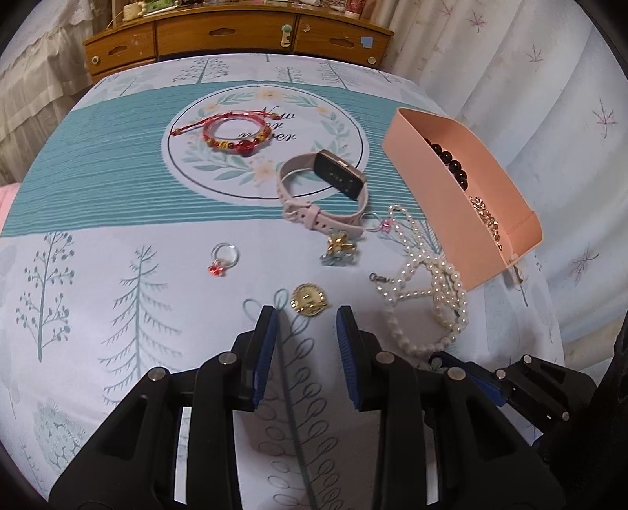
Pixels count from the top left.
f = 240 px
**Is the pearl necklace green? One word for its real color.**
White

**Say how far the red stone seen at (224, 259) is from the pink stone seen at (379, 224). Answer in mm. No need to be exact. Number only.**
115

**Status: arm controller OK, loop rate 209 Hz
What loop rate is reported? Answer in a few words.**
209 Hz

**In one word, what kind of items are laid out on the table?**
Jewelry

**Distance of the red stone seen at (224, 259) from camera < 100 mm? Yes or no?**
no

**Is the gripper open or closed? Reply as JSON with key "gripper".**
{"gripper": "open"}

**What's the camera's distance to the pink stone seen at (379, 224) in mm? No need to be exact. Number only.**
178

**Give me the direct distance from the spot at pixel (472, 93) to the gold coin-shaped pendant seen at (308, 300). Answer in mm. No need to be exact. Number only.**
605

